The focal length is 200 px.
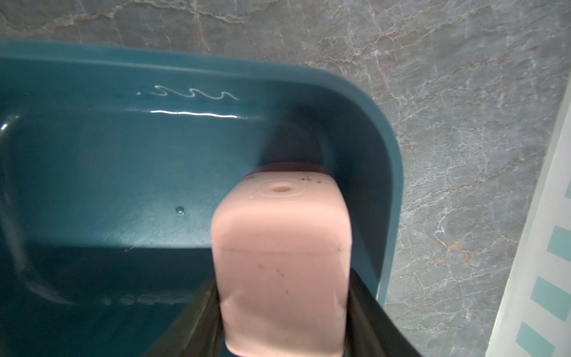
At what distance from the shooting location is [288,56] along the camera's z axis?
13.5 centimetres

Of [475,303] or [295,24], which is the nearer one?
[295,24]

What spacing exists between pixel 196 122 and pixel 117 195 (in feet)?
0.249

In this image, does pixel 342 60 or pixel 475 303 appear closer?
pixel 342 60

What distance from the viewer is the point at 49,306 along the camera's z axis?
5.63 inches

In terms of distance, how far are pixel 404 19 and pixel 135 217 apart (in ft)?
0.762

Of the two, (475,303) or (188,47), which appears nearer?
(188,47)

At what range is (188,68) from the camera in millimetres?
72

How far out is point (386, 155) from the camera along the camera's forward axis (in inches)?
3.42

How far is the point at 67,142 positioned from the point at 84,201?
1.53 inches

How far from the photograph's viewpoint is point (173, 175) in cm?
14.3

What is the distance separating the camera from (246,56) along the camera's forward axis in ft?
0.434

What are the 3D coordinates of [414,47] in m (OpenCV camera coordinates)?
(0.095, -0.084, 0.142)

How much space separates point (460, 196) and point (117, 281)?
0.945 feet

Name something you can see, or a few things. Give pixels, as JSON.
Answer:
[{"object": "pink sharpener", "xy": [281, 247]}]

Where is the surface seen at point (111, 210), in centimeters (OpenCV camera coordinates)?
(-12.2, 2.5, 14.4)

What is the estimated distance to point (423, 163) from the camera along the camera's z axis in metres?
0.162

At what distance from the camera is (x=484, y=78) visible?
5.99 inches
